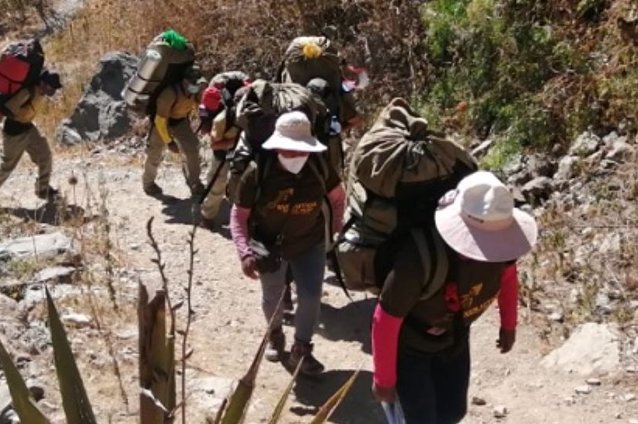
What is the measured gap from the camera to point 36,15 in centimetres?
1592

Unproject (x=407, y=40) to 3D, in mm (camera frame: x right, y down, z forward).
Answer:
(788, -1523, 9274)

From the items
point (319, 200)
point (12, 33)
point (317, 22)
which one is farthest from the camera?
point (12, 33)

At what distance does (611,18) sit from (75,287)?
4373mm

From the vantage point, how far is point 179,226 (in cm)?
791

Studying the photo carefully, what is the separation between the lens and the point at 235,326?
6417 mm

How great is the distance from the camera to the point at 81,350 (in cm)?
544

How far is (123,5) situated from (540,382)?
8675 mm

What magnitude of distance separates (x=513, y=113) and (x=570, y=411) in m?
3.09

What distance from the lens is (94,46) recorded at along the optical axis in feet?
41.3

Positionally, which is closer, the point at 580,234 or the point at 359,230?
the point at 359,230

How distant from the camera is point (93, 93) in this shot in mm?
10588

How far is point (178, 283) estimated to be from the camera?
6865 mm

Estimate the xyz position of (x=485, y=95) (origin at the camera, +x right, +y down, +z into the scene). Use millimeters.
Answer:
(1305, -912, 8207)

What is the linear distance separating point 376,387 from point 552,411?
5.88 ft

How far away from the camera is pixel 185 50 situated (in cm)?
746

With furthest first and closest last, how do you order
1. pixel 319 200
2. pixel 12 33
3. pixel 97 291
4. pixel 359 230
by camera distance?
pixel 12 33 > pixel 97 291 > pixel 319 200 > pixel 359 230

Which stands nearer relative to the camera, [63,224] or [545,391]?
[545,391]

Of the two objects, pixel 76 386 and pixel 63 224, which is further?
pixel 63 224

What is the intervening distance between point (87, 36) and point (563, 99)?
7.14 m

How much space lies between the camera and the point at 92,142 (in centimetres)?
1039

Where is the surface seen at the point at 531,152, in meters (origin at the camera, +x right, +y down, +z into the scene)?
(1.54, -0.43, 7.61)

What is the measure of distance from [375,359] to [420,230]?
1.56 feet
